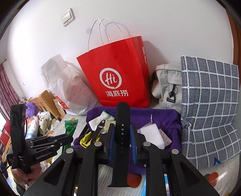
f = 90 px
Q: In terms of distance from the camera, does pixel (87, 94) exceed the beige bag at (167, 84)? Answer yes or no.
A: yes
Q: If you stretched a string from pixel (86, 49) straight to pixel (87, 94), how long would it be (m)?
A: Best guess: 0.225 metres.
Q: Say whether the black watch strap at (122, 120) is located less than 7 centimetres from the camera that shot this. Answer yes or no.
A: no
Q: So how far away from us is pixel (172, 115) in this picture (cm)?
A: About 26.9 centimetres from the camera.
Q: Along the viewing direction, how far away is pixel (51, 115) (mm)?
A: Around 942 millimetres.
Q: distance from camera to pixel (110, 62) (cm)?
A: Maybe 27.4 centimetres.
